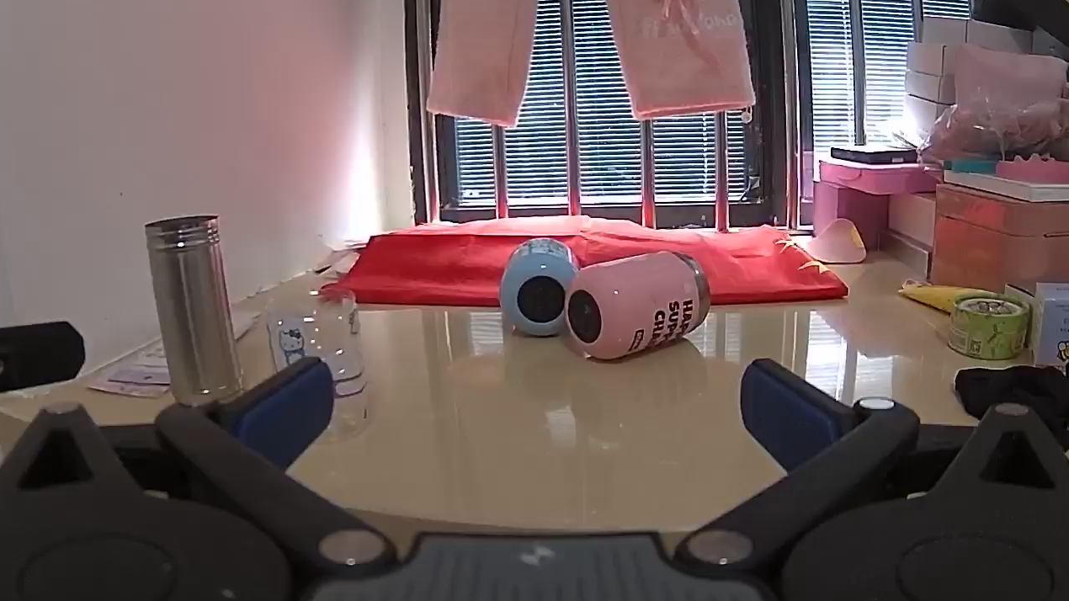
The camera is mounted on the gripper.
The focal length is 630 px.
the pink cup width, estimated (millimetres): 80
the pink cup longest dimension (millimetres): 130
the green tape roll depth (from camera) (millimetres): 427
